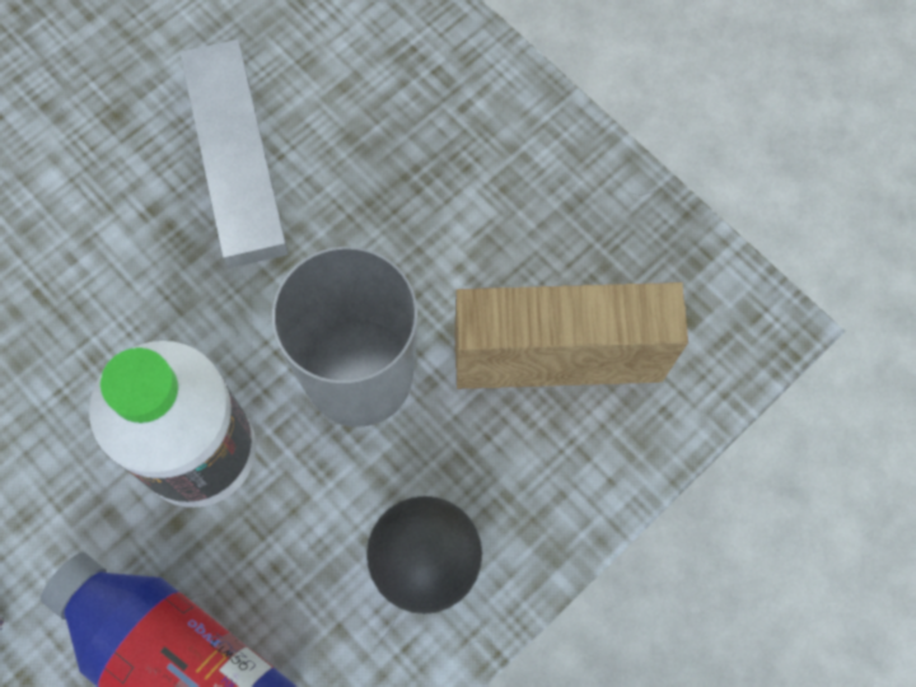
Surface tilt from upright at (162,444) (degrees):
35
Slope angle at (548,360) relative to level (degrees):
90
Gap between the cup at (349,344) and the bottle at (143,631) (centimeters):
11
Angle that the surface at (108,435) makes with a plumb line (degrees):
35
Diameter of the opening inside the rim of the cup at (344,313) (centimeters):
6
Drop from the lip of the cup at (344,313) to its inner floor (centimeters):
9
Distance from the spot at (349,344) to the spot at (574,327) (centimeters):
13
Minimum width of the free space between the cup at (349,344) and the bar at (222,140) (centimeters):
5
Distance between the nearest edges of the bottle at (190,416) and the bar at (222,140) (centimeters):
7
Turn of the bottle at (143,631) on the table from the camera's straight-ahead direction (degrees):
56
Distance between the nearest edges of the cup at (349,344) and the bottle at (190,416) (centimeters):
3
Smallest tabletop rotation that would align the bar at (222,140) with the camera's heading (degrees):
17
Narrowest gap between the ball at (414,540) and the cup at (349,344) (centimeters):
5
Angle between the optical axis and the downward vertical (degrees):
18
